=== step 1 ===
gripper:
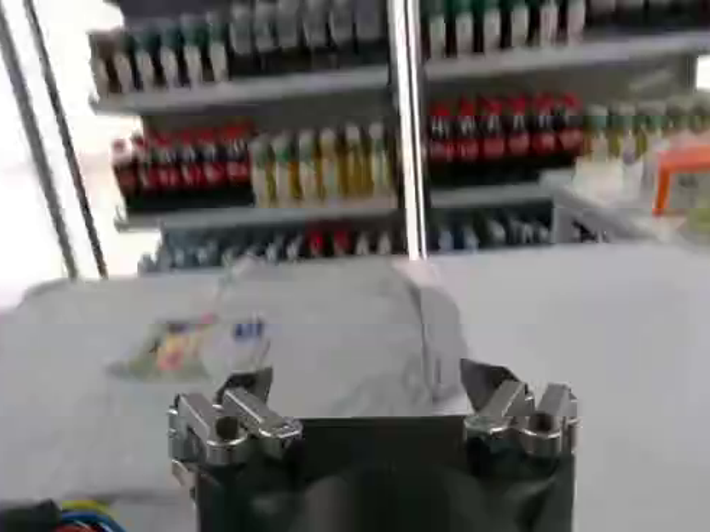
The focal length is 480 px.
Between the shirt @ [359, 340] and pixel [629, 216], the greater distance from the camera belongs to pixel [629, 216].
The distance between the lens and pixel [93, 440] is 33.6cm.
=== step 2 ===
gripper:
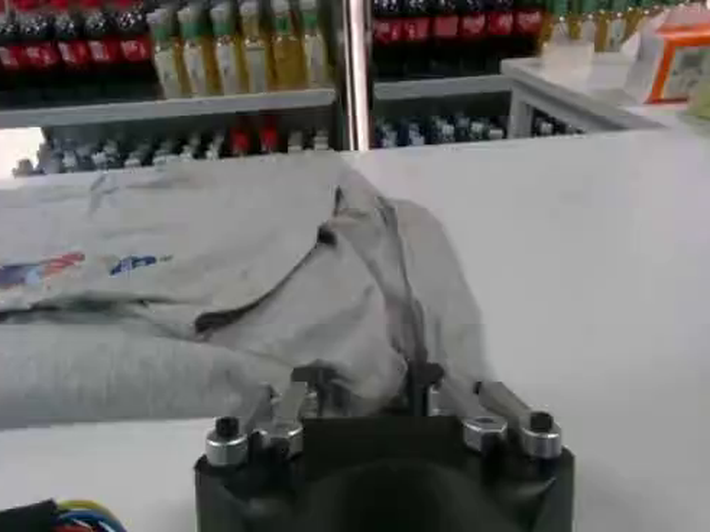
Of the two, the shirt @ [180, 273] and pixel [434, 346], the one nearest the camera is pixel [434, 346].
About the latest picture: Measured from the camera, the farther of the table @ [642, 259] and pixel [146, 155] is pixel [146, 155].
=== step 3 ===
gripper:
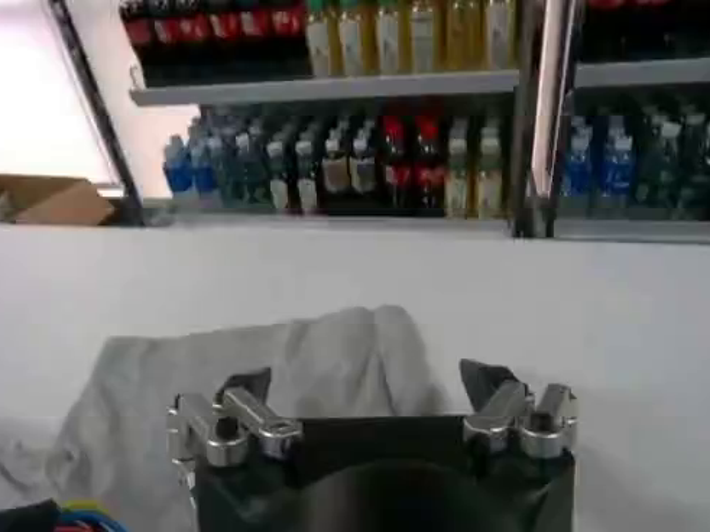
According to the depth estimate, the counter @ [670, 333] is 24.6cm from the camera.
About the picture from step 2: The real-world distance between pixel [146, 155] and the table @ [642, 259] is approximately 130.9cm.
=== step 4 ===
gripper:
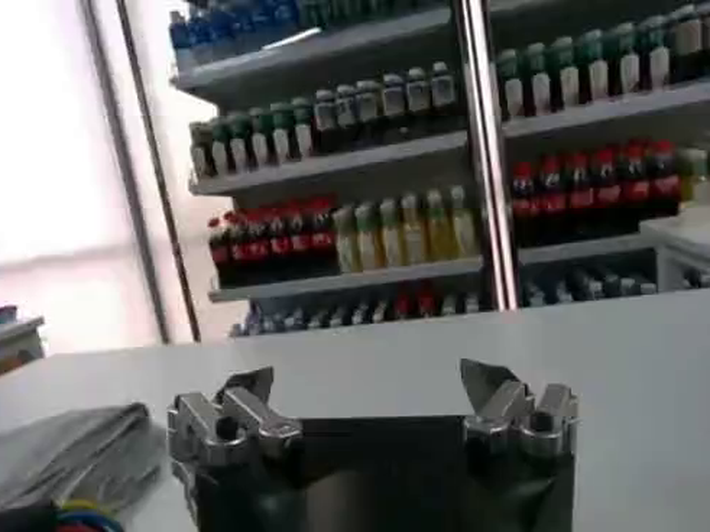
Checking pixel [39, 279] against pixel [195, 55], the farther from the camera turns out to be pixel [39, 279].
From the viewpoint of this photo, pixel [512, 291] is 130.7cm away.
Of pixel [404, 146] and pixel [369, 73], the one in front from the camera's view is pixel [404, 146].
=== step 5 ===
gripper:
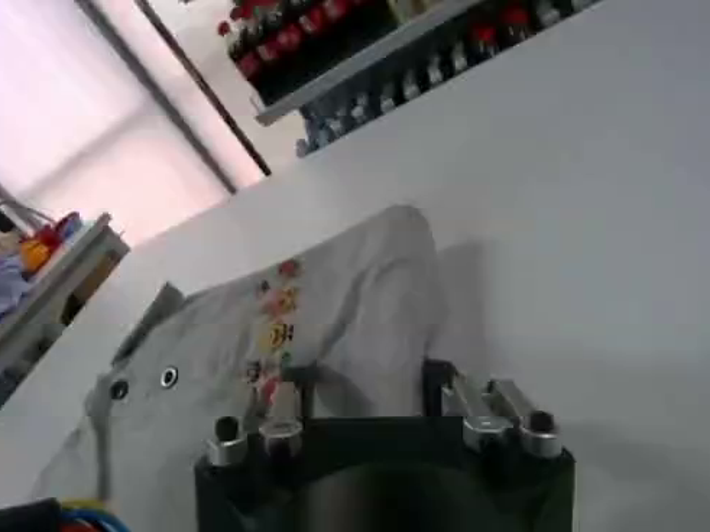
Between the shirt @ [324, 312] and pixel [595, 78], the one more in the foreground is the shirt @ [324, 312].
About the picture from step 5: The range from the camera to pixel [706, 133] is 24.1cm.
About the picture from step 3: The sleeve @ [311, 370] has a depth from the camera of 25.1cm.
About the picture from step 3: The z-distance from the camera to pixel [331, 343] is 26.6cm.
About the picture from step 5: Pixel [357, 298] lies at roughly 26.8cm from the camera.
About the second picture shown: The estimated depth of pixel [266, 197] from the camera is 43.9cm.
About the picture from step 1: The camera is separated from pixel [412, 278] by 54.8cm.
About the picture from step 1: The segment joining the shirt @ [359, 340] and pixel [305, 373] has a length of 6.4cm.
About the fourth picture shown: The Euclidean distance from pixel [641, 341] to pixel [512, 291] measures 82.1cm.
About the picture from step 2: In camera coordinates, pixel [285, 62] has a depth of 120.7cm.
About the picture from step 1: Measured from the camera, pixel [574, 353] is 39.6cm away.
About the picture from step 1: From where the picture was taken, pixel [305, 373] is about 39.5cm away.
